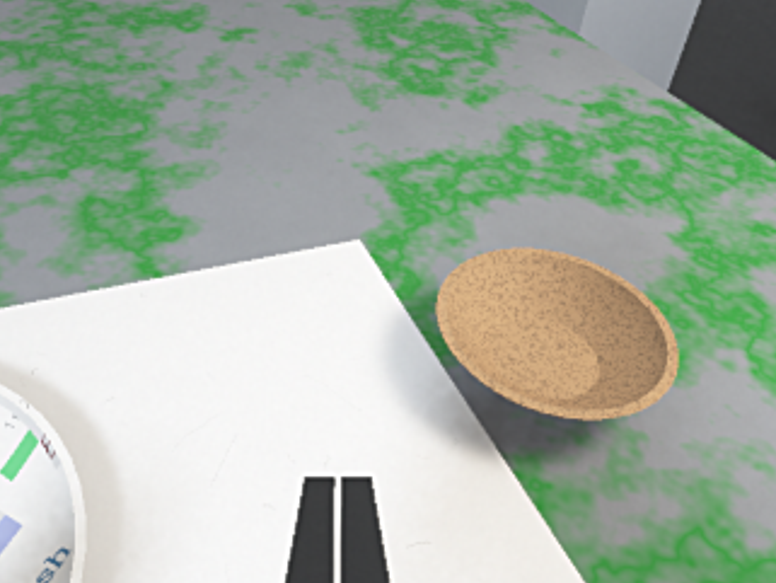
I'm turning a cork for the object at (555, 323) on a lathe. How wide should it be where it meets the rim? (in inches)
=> Approx. 3.8 in.
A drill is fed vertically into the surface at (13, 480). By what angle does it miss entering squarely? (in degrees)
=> Approx. 31°.
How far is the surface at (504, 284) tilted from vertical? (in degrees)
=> Approx. 49°.
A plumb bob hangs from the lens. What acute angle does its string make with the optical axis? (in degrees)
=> Approx. 49°.
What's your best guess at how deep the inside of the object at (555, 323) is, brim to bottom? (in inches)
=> Approx. 0.8 in.
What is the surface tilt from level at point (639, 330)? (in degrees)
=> Approx. 44°.
